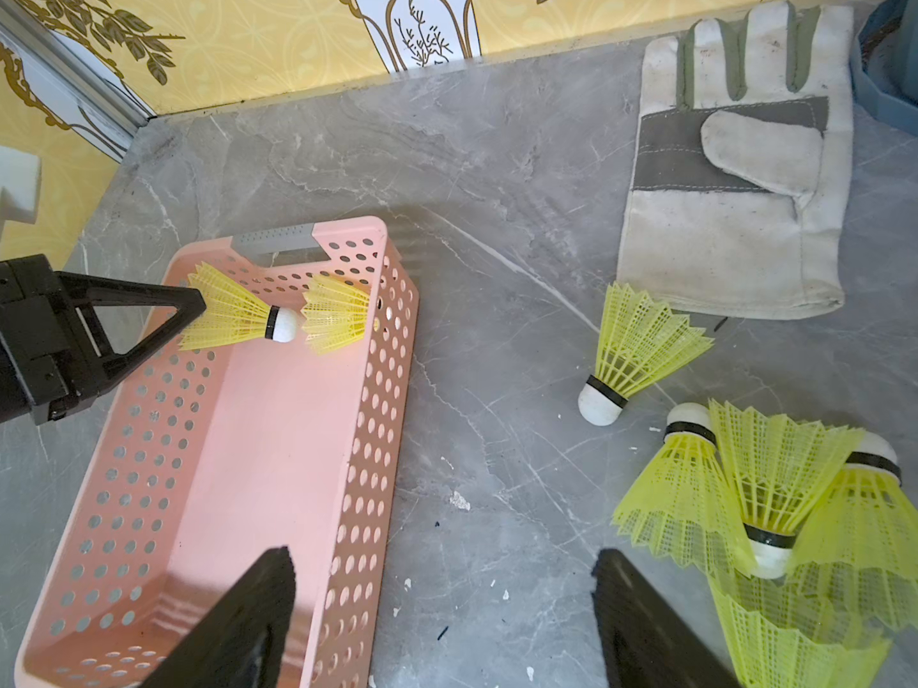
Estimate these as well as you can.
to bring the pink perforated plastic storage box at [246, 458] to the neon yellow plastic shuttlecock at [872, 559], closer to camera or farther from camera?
closer

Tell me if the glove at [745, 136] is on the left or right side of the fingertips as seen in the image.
right

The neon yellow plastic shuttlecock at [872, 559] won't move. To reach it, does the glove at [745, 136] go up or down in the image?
down

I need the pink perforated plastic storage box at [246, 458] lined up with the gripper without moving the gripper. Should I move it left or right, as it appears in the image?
right

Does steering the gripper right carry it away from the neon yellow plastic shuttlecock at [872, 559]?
no

